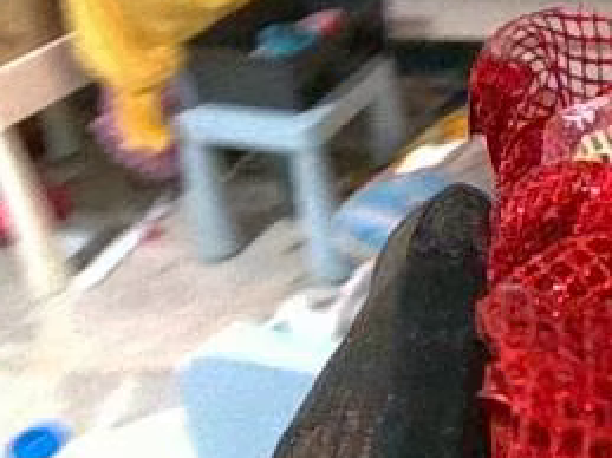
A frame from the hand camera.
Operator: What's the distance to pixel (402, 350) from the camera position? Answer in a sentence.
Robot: The camera is separated from pixel (402, 350) by 6.5 cm.
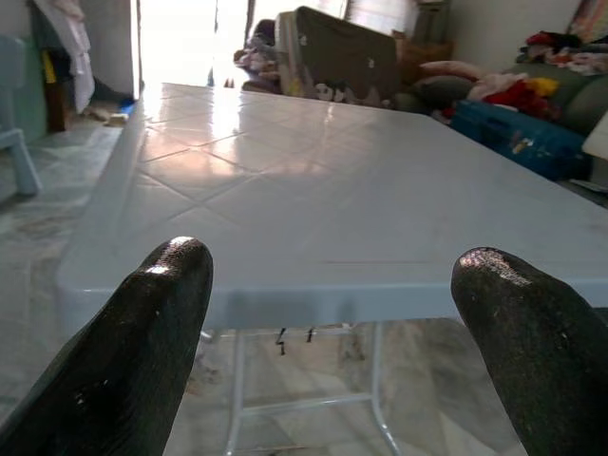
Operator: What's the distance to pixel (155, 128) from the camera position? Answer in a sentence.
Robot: The camera is separated from pixel (155, 128) by 57.0 cm.
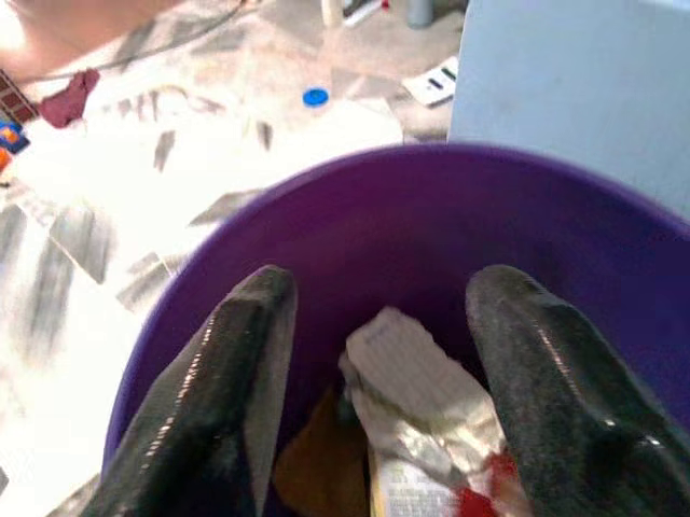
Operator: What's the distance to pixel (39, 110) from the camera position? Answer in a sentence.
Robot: The camera is separated from pixel (39, 110) by 131.6 cm.
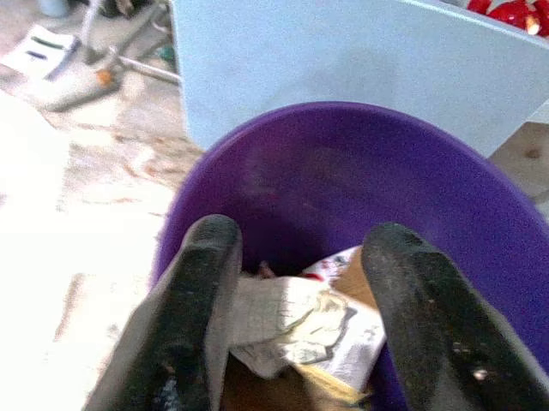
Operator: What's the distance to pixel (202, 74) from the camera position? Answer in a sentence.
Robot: The camera is separated from pixel (202, 74) by 31.6 cm.
